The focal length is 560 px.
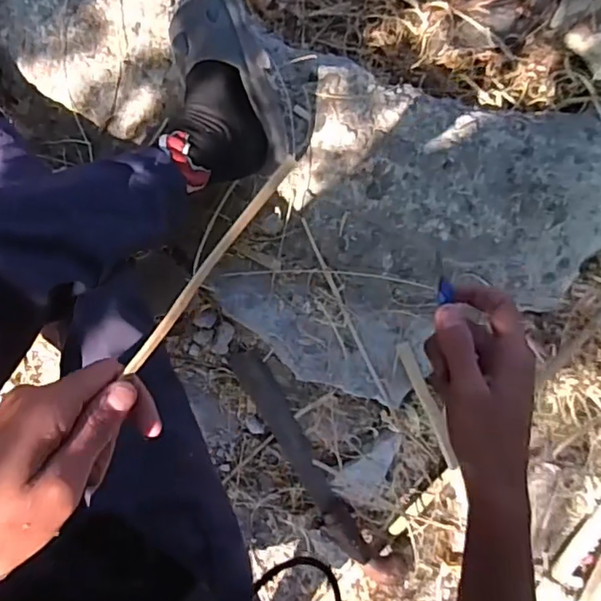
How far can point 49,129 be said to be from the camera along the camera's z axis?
2.718ft

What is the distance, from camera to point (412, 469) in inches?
38.10

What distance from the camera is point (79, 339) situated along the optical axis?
567 millimetres

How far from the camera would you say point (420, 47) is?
111.8 centimetres

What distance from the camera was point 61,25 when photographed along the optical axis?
78.4cm

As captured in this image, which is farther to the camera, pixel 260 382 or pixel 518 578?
pixel 260 382

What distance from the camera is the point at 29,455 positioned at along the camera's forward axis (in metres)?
0.25

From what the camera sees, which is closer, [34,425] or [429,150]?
[34,425]

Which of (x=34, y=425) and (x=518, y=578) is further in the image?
(x=518, y=578)

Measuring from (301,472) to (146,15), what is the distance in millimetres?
750

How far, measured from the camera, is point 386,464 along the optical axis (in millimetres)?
915

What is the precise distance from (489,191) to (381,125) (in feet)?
0.65

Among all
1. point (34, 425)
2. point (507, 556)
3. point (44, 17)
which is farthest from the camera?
point (44, 17)

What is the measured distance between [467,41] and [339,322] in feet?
2.02

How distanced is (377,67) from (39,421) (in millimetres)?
968

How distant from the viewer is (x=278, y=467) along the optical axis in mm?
905

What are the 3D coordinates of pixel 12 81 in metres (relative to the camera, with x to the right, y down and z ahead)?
(-0.462, -0.352, 0.813)

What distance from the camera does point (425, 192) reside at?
915mm

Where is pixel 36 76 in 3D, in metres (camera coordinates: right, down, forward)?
(-0.415, -0.352, 0.804)

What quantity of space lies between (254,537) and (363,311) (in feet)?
1.27

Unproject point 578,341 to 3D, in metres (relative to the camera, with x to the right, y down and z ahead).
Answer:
(0.433, 0.065, 1.040)

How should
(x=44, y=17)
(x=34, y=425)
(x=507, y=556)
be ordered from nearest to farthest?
(x=34, y=425)
(x=507, y=556)
(x=44, y=17)

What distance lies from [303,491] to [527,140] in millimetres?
664
